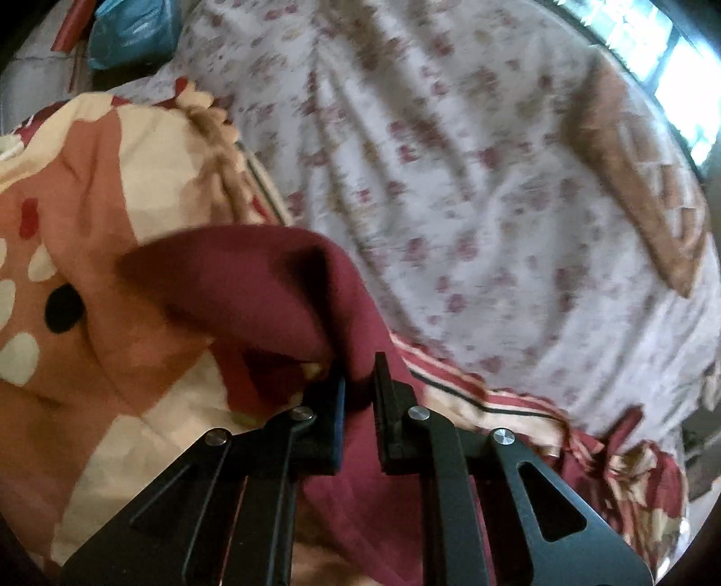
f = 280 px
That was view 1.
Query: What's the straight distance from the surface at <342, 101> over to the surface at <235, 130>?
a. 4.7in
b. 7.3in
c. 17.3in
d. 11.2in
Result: a.
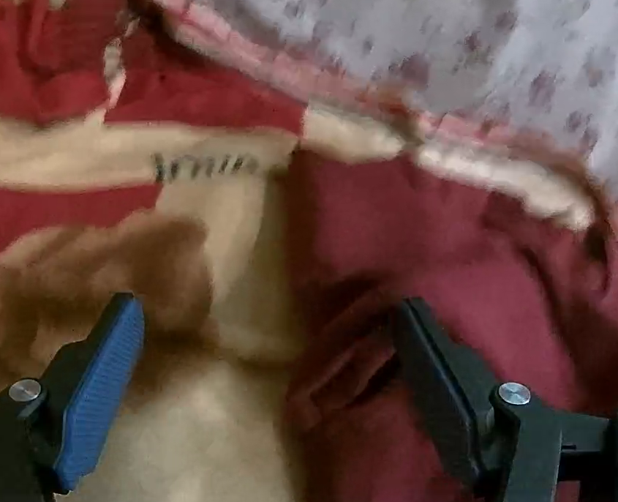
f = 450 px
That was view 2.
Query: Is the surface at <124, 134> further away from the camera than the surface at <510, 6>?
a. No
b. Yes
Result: a.
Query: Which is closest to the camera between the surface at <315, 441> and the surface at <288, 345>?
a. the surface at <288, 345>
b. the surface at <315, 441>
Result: b.
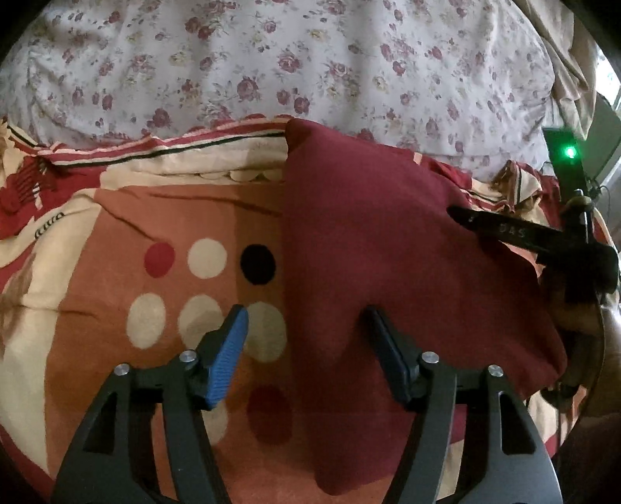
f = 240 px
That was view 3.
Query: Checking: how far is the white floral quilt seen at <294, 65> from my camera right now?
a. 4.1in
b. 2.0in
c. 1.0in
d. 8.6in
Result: d.
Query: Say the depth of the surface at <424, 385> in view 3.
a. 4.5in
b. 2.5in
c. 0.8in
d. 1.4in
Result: b.
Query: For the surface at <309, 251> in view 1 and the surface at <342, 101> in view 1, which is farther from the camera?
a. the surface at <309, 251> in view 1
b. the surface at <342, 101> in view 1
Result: b.
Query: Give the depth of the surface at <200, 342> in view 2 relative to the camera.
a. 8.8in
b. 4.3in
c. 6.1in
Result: c.
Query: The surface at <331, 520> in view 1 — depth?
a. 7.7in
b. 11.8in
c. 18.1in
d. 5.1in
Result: d.
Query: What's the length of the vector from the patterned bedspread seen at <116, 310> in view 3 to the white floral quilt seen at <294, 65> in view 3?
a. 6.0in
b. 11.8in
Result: b.
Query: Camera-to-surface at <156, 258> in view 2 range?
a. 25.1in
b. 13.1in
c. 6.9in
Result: c.
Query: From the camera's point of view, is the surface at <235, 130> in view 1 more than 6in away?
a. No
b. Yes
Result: b.
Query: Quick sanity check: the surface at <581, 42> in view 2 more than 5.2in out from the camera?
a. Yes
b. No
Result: a.
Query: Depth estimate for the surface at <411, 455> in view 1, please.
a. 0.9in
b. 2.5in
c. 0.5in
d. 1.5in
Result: b.
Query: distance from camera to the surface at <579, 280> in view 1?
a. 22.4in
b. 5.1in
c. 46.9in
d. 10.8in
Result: d.
